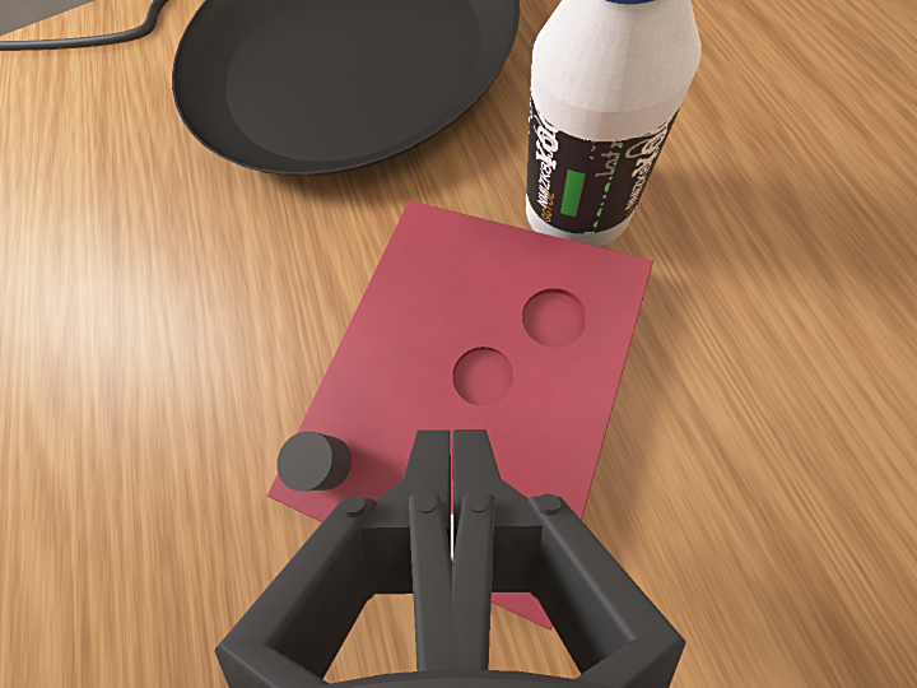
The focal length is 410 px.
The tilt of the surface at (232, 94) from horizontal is 1°.
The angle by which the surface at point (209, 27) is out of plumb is 51°.
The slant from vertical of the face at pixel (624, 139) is 1°.
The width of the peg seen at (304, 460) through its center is 2 cm.
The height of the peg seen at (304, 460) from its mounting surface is 2 cm.
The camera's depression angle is 70°.
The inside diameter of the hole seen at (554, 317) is 3 cm.
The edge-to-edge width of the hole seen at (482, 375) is 3 cm.
